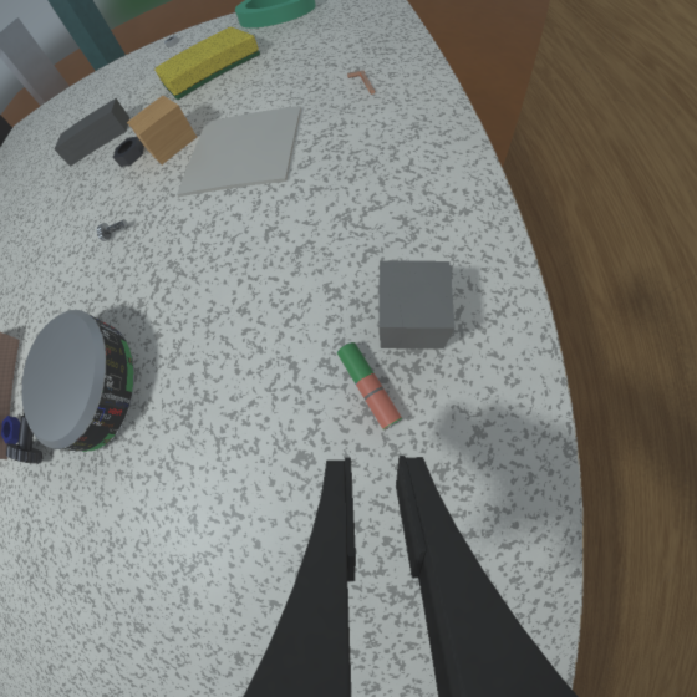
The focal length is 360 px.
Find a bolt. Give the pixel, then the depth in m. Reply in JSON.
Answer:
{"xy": [24, 446], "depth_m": 0.167}

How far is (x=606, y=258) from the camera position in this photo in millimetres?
419

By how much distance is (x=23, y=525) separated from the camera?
0.556 ft

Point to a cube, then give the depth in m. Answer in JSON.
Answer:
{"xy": [415, 304], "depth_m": 0.149}

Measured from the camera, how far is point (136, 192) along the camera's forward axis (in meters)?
0.237

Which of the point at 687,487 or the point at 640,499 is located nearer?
the point at 687,487

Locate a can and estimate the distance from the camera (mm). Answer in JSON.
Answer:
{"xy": [77, 382], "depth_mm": 155}

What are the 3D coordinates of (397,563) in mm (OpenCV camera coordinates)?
(23, 102, 148)

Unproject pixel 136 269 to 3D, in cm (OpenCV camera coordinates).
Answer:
(-14.6, -5.5, 21.3)

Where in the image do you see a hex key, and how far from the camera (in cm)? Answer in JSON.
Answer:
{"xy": [364, 79], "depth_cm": 23.9}

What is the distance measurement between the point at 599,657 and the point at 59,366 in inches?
33.15

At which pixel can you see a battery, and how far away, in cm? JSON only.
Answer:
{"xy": [369, 386], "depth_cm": 16.3}

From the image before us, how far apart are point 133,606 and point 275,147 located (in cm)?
32.0

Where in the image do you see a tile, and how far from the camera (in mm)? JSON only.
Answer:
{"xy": [242, 152], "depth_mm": 227}

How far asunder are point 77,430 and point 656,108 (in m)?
0.591

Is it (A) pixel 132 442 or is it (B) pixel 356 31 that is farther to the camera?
(B) pixel 356 31

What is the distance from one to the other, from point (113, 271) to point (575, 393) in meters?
0.691

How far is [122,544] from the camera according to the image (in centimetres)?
16.2

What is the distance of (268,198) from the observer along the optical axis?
214mm

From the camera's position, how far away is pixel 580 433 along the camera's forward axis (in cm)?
54.2

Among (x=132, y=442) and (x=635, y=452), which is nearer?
(x=132, y=442)

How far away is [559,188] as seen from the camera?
1.673 ft

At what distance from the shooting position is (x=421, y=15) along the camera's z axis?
151.9 centimetres
